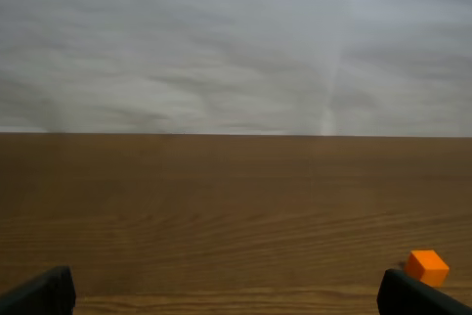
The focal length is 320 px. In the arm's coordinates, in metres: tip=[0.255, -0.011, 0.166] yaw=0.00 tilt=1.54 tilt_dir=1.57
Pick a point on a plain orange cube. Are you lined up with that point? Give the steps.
Plain orange cube: at (426, 266)
Where the gripper would land if lowered vertically: below the picture
Offset right in the picture ≈ 0.201 m
Offset up in the picture ≈ 0.178 m
Picture right, in the arm's axes = (cos(yaw), sin(yaw)) = (cos(0.00), sin(0.00)) = (1.000, 0.000)
Picture up, in the arm's axes = (-sin(yaw), cos(yaw)) = (0.000, 1.000)
Move = offset right × picture right + offset up × picture up = 0.201 × (1.000, 0.000) + 0.178 × (0.000, 1.000) = (0.201, 0.178) m
New position = tip + move = (0.255, -0.011) + (0.201, 0.178) = (0.456, 0.167) m
Length of the move = √(0.201² + 0.178²) = 0.268 m
Lined up (within 0.02 m)? 0.268 ≥ 0.02, so no
